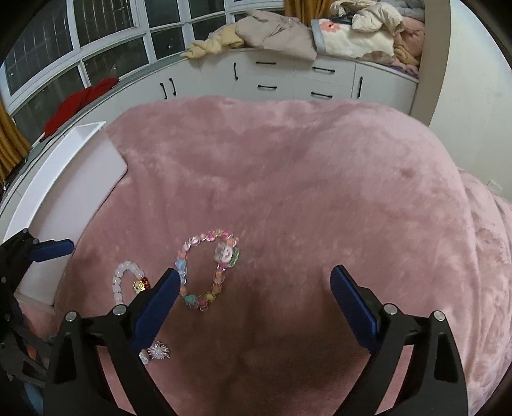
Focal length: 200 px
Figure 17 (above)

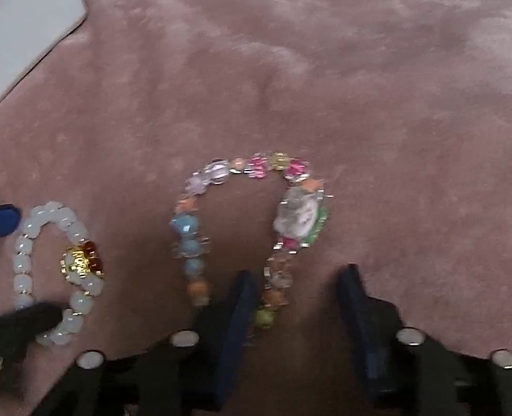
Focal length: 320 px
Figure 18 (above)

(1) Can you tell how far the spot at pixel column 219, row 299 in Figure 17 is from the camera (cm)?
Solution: 15.8 centimetres
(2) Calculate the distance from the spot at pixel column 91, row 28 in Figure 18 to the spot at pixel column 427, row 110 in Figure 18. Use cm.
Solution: 23.6 centimetres
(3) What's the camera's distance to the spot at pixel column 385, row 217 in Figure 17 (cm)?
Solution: 13.2 centimetres
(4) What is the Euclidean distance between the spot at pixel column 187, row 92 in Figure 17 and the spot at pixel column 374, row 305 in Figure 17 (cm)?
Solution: 149.8 centimetres
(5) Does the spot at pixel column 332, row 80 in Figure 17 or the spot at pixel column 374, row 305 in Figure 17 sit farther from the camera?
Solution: the spot at pixel column 332, row 80 in Figure 17
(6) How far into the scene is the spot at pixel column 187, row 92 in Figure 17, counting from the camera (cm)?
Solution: 114.6 centimetres
